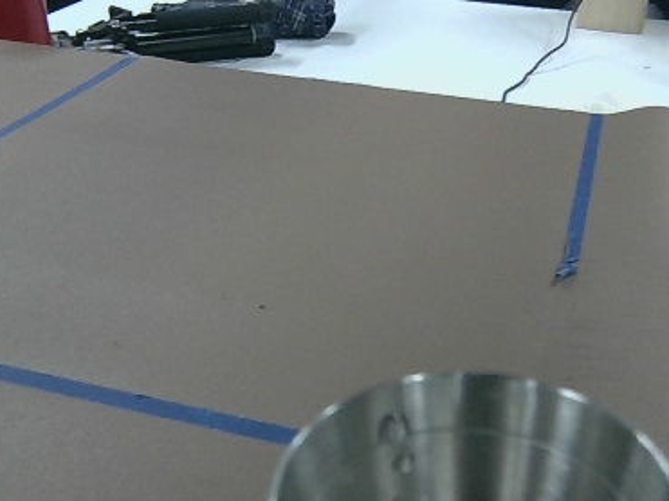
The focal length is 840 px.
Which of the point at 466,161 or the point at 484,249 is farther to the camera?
the point at 466,161

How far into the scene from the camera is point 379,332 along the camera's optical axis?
40.5 centimetres

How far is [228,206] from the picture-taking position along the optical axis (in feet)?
1.705

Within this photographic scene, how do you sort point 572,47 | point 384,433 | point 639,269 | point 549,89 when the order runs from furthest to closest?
point 572,47 > point 549,89 > point 639,269 > point 384,433

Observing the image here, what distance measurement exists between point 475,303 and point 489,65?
2.270 ft

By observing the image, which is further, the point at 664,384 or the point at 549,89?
the point at 549,89

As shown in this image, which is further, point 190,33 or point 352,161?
point 190,33

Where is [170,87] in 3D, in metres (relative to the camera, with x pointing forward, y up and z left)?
(0.694, 0.132, 0.133)

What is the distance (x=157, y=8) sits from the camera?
44.31 inches

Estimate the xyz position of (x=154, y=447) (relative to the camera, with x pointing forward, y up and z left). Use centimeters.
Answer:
(34.2, -8.0, 7.2)

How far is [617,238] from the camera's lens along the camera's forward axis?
1.574 feet

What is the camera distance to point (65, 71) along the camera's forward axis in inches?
28.65

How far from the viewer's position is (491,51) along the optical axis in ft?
3.618

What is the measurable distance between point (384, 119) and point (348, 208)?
141 millimetres

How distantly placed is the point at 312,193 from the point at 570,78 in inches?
23.20

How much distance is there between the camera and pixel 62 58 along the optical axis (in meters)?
0.756

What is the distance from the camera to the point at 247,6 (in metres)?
1.061

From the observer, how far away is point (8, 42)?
79.5 cm

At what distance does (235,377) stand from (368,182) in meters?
0.205

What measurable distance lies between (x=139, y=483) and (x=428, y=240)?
223mm

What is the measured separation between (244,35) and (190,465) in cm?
79.5

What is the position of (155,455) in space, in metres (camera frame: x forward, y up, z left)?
(0.338, -0.082, 0.071)

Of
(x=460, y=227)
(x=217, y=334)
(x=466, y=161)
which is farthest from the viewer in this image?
(x=466, y=161)
